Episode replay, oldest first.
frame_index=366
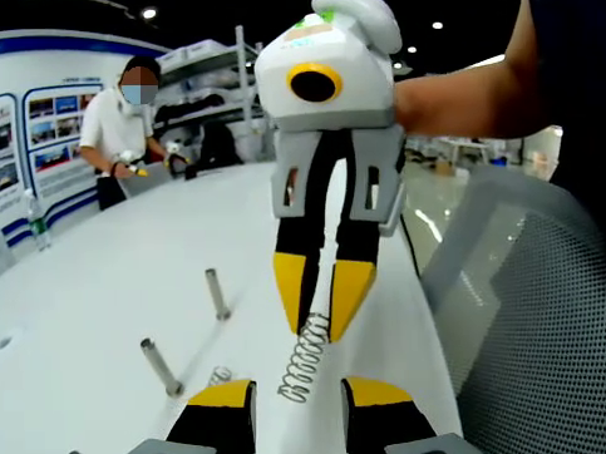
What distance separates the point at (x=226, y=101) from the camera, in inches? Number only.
83.4

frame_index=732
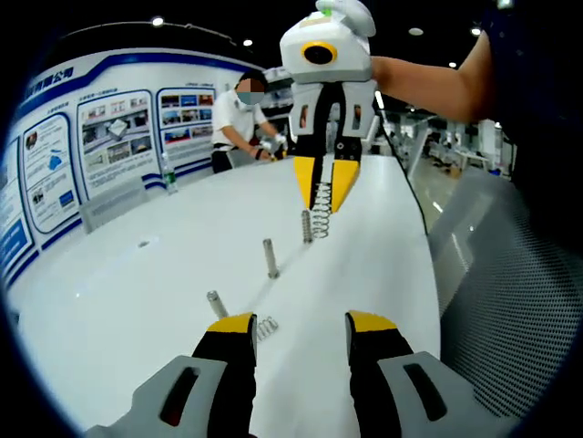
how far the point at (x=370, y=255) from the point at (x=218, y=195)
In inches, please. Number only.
23.5

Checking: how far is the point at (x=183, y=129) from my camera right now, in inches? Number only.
73.2

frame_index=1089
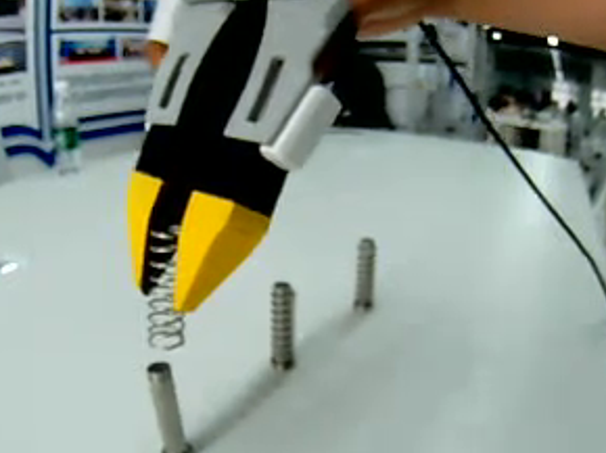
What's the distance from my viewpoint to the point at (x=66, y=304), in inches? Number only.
13.7

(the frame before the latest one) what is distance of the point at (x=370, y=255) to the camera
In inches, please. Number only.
11.2

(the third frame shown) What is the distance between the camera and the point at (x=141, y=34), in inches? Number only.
91.0

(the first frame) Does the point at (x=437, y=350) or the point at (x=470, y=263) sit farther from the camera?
point at (x=470, y=263)

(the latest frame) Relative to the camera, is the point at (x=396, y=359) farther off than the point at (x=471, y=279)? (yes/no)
No.

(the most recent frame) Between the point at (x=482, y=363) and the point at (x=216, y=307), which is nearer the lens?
point at (x=482, y=363)

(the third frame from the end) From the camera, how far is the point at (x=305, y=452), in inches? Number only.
4.9

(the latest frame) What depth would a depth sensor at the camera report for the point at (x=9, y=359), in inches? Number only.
10.3

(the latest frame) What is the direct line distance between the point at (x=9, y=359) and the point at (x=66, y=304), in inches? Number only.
3.6

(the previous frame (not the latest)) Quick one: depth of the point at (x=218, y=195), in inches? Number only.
27.0

